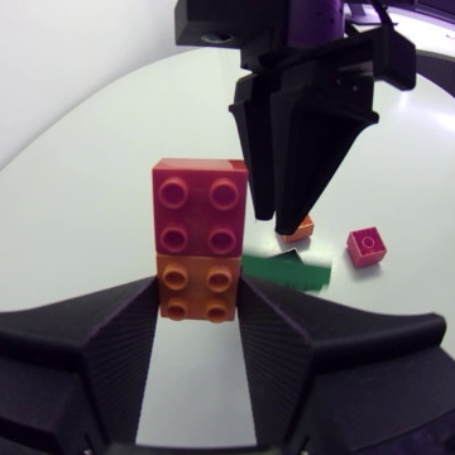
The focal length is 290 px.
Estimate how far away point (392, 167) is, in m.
0.330
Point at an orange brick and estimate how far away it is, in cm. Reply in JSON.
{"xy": [199, 290], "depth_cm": 10.5}
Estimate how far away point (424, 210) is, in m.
0.272
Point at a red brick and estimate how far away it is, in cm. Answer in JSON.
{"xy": [199, 209], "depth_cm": 9.7}
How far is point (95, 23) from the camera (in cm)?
65.0
